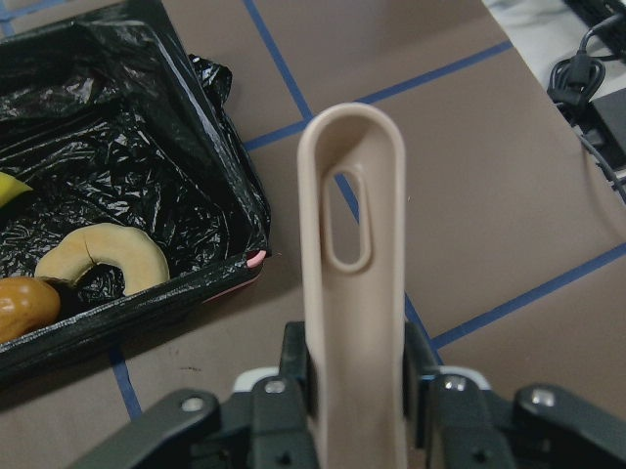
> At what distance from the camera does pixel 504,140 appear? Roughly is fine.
The depth is 0.45 metres.
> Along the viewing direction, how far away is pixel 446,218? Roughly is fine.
The camera is 0.42 metres from pixel 446,218.
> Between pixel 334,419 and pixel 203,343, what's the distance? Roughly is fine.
That's roughly 0.25 metres.
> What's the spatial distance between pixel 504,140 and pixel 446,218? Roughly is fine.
Best guess: 0.10 metres.
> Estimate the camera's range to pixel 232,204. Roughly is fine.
Roughly 0.32 metres from the viewpoint.
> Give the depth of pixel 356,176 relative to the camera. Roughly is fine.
Roughly 0.15 metres.
